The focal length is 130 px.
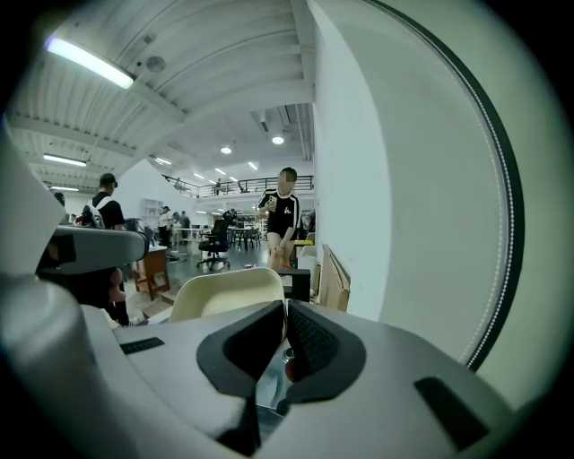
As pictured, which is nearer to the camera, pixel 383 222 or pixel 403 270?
pixel 403 270

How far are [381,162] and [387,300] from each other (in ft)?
0.389

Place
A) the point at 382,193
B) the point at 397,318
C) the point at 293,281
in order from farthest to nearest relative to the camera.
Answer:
the point at 293,281
the point at 382,193
the point at 397,318

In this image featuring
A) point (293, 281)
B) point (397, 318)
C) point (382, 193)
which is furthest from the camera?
point (293, 281)

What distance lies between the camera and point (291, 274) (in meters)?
0.339

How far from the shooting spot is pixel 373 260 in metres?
0.123

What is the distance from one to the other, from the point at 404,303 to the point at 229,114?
2386 mm

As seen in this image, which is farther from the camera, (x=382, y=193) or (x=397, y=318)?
(x=382, y=193)

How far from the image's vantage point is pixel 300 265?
53.38 inches

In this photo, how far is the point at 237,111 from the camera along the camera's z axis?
144.1 centimetres

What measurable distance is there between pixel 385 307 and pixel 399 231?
0.062m

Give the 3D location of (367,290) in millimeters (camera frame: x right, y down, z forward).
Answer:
(88, 66, 129)

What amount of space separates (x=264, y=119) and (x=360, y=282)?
5306 mm

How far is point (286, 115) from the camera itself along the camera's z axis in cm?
423.5

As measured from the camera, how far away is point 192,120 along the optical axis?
1453mm

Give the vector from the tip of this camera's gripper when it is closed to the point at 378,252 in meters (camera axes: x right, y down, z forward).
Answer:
(0.093, -0.032, 0.005)

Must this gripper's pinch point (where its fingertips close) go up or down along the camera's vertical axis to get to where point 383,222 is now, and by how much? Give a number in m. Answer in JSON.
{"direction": "up", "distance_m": 0.060}

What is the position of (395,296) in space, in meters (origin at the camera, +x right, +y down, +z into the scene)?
(0.079, 0.048, 0.078)

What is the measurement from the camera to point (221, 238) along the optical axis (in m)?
2.487

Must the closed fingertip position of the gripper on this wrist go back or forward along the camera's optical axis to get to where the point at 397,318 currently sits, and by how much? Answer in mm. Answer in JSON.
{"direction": "back", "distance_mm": 35}

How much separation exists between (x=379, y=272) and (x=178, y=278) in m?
2.813

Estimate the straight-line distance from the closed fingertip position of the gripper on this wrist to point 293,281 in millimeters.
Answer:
250

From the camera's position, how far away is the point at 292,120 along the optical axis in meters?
4.535

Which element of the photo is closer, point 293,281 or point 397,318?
point 397,318

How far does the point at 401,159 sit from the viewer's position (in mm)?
73

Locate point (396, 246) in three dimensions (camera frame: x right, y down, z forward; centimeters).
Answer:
(8.1, 1.2, 8.3)

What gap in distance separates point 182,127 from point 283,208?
7.189ft
